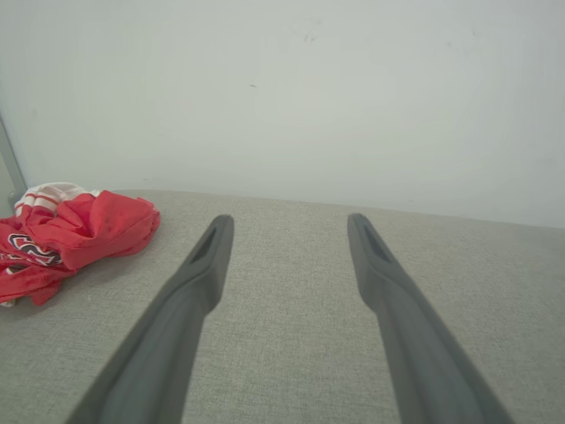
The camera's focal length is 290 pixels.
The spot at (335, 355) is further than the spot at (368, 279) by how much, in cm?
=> 15.2
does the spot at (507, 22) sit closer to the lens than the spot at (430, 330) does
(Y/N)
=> N
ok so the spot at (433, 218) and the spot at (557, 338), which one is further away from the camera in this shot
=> spot at (433, 218)
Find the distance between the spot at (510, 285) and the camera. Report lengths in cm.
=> 30.6
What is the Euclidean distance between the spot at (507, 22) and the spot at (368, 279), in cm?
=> 65.4
